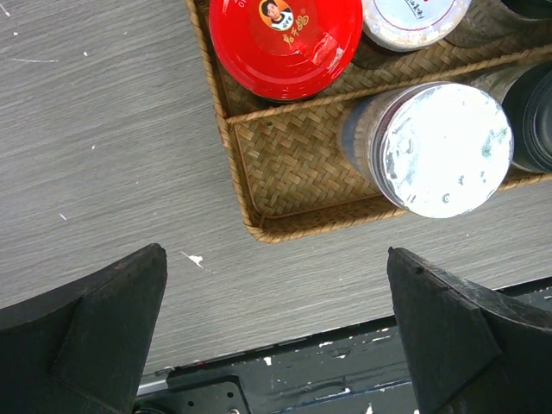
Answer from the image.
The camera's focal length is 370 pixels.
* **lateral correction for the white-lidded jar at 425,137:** Right.
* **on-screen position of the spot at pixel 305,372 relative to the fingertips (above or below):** Below.
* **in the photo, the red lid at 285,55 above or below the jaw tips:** Above.
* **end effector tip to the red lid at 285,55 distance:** 3.3 inches.
